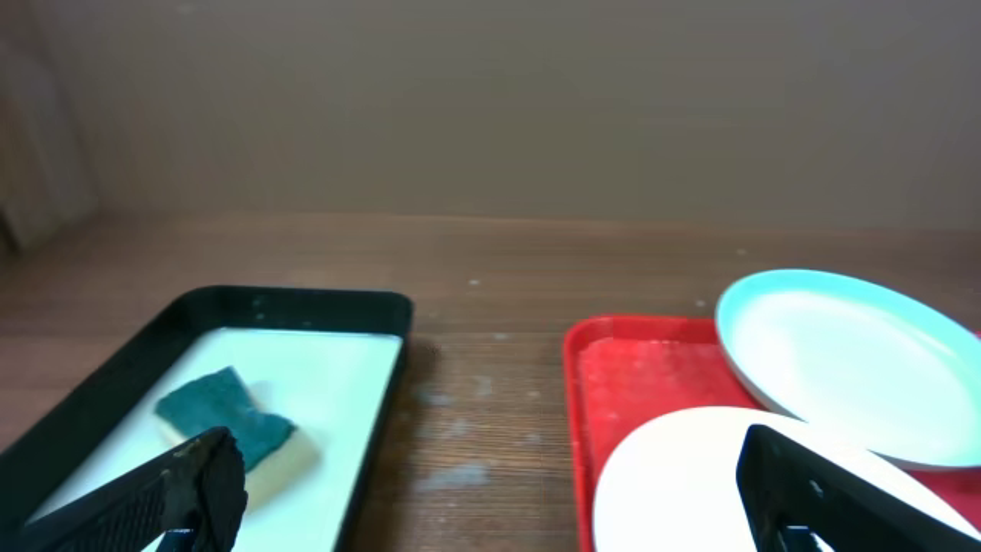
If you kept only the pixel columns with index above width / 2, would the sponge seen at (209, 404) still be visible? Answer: no
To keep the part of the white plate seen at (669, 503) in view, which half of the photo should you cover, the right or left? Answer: left
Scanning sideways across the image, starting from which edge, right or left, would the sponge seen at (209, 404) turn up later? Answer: right
